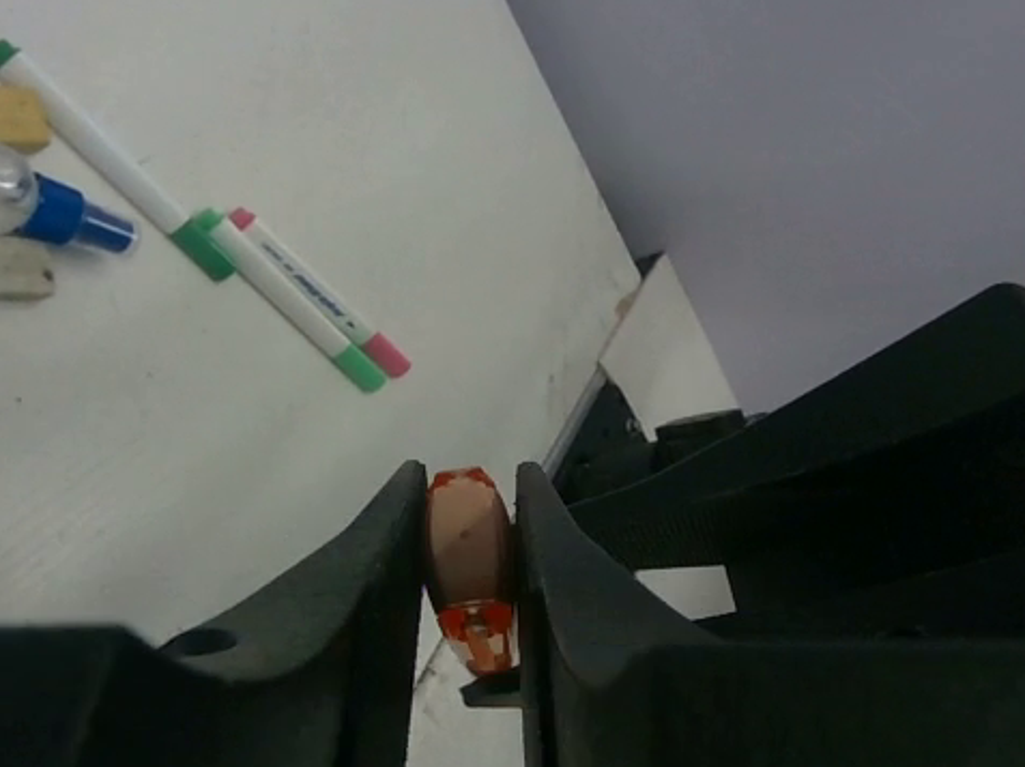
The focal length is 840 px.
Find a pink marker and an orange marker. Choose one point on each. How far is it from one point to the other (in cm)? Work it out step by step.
Pink marker: pixel (362, 336), depth ~ 43.1 cm
Orange marker: pixel (467, 518), depth ~ 13.8 cm
Difference in the image plane ~ 8.1 cm
Depth difference = 43.1 - 13.8 = 29.3 cm
Total distance = sqrt(difference in the image plane**2 + depth difference**2) = sqrt(8.1**2 + 29.3**2) = 30.4 cm
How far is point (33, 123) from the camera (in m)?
0.31
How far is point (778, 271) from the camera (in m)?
0.74
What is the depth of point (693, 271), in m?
0.77
